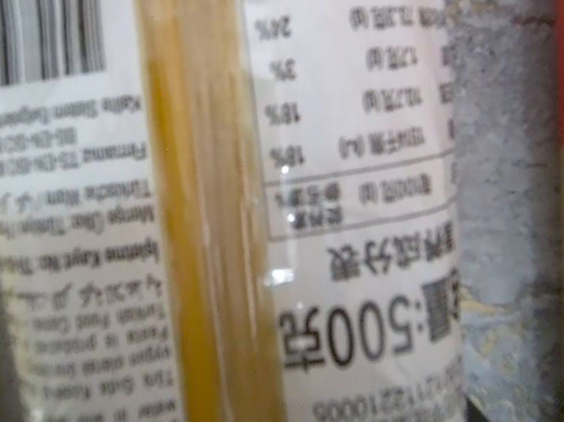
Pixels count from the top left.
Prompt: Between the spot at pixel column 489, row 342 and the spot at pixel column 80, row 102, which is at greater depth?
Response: The spot at pixel column 489, row 342

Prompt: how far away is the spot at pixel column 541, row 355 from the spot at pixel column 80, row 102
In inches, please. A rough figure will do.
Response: 4 inches

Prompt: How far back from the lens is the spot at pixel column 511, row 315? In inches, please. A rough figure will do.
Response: 4 inches

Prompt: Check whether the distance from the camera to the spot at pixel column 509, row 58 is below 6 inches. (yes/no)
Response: Yes

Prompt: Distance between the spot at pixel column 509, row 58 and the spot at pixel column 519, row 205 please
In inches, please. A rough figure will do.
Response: 1 inch

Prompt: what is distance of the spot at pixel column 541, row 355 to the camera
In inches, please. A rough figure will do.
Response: 4 inches

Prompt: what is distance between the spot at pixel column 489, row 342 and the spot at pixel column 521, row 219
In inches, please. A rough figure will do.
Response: 1 inch

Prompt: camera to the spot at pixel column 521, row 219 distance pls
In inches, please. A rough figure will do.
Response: 4 inches

